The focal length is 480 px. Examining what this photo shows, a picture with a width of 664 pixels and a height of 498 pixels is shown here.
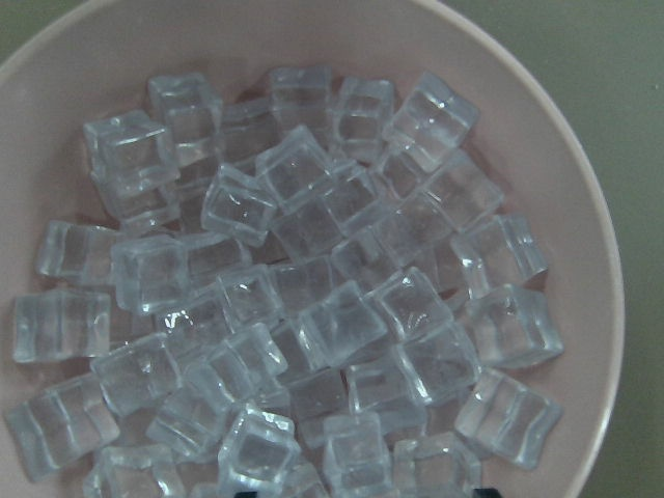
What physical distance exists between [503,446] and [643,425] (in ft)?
0.458

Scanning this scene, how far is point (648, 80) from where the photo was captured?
25.5 cm

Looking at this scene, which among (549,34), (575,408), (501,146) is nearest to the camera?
(575,408)

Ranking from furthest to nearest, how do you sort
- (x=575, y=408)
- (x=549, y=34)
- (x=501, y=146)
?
(x=549, y=34)
(x=501, y=146)
(x=575, y=408)

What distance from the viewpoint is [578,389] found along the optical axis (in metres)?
0.153

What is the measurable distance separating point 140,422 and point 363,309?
0.286 ft

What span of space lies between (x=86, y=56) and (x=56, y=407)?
11.3 cm

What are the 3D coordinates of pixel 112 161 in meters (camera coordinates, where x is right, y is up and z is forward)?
(-0.077, 0.032, 0.170)

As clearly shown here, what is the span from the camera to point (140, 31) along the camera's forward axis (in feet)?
0.503

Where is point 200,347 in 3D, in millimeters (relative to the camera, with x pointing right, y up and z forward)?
(-48, -34, 175)

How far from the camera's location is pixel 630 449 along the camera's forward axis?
9.76 inches

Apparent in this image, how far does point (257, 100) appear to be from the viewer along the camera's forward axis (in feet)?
0.611

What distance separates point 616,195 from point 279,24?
0.630 ft

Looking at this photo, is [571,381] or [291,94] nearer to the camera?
[571,381]

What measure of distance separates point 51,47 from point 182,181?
6.1cm

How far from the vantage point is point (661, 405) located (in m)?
0.250

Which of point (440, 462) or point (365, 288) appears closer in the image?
point (440, 462)

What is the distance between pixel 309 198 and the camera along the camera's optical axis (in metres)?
0.185

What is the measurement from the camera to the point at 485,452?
167 millimetres

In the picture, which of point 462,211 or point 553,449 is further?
point 462,211

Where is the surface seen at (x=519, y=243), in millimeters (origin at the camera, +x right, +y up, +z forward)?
(67, 3, 174)

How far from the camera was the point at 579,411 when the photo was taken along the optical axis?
0.150 metres

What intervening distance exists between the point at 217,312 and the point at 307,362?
0.125 ft
